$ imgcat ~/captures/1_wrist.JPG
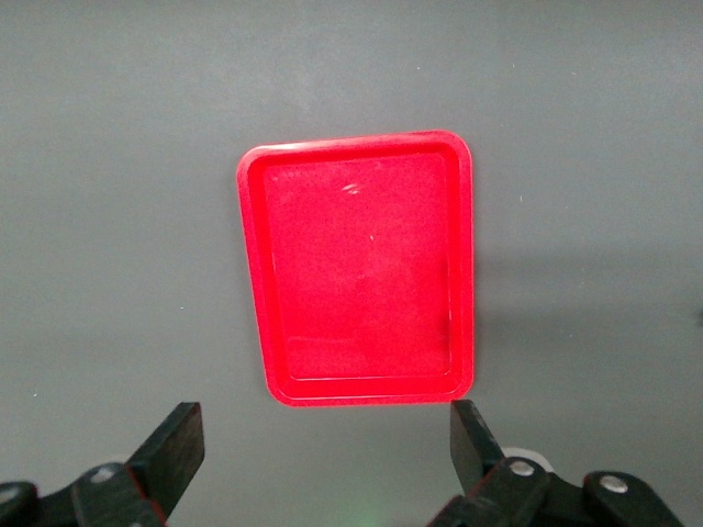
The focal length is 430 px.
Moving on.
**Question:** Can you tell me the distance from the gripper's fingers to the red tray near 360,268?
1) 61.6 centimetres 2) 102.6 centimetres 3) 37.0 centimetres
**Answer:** 3

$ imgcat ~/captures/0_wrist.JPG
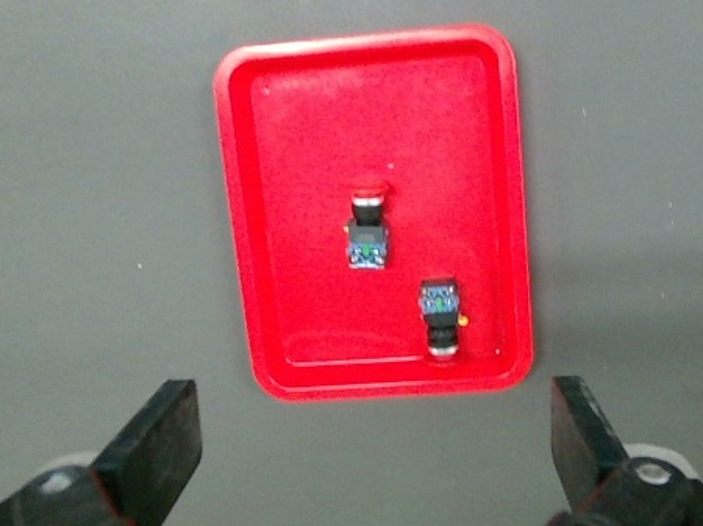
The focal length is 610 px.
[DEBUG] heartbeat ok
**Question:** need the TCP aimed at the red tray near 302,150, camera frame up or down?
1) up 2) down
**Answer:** 1

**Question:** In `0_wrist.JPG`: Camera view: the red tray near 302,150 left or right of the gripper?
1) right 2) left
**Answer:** 2

